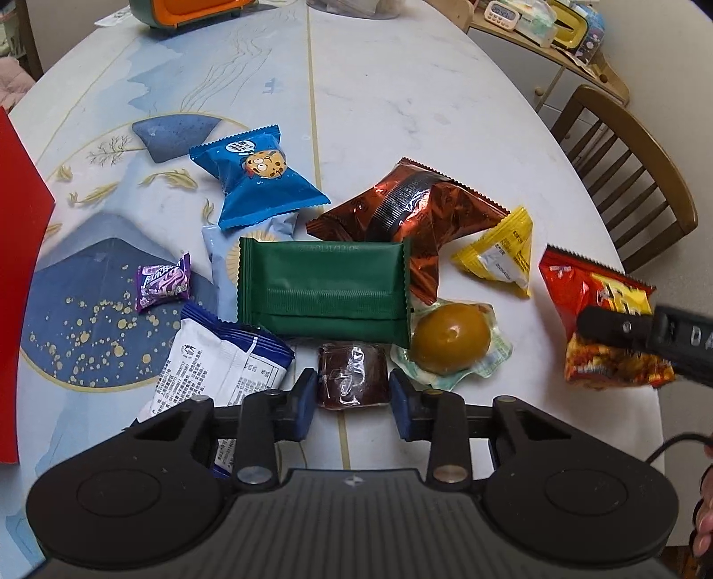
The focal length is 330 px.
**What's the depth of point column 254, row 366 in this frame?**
The depth is 15.1 centimetres.

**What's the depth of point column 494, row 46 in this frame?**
The depth is 53.1 centimetres.

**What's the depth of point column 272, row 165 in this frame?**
The depth is 18.1 centimetres.

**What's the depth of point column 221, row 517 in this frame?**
The depth is 4.6 centimetres.

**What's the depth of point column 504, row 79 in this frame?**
The depth is 40.1 centimetres.

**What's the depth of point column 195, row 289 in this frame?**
The depth is 17.8 centimetres.

